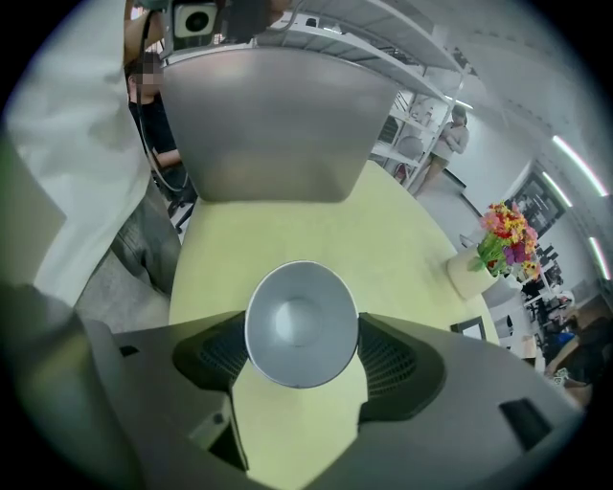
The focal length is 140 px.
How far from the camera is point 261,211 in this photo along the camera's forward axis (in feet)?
0.85

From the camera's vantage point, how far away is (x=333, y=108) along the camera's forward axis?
14.9cm

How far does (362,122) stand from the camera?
165 millimetres

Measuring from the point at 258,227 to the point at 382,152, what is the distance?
5.311 feet

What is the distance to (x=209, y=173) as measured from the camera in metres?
0.21

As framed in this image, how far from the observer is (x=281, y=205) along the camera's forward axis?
278 mm

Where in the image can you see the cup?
(301,323)

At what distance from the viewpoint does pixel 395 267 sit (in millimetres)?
226

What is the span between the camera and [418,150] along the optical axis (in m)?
1.30

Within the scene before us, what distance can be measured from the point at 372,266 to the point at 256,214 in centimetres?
22.3

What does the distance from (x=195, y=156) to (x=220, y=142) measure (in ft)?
0.17

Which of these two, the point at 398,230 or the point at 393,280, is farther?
the point at 398,230

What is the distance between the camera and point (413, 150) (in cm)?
132.2

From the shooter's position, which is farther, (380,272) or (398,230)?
(398,230)

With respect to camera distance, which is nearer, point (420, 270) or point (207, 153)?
point (207, 153)

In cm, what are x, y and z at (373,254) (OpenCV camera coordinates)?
(12.0, 2.4, 23.7)

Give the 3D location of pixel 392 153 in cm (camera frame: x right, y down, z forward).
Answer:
(99.7, -99.0, 134.3)

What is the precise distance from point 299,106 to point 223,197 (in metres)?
0.21
